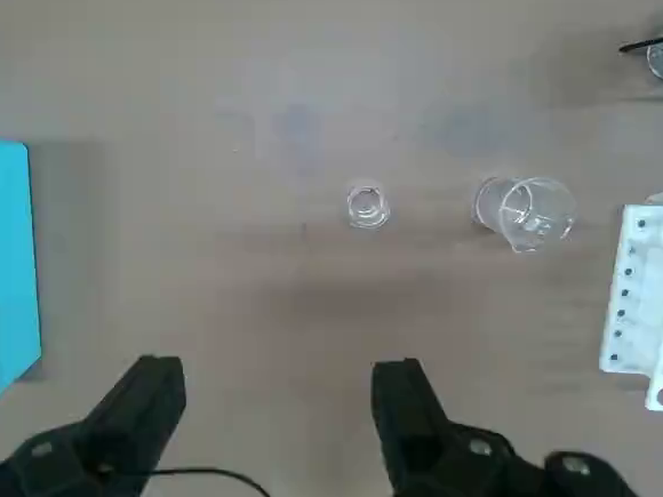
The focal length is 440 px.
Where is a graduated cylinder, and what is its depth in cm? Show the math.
Pixel: (525, 210)
Edges: (473, 214), (575, 214)
Apparent size = 575 − 473 = 102 px
Actual size ≈ 12.7 cm
Distance from the camera = focal length × actual size / apparent size = 440 × 12.7 / 102 = 54.8 cm
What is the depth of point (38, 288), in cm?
60.6
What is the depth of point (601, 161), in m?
0.539
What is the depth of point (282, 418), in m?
0.619
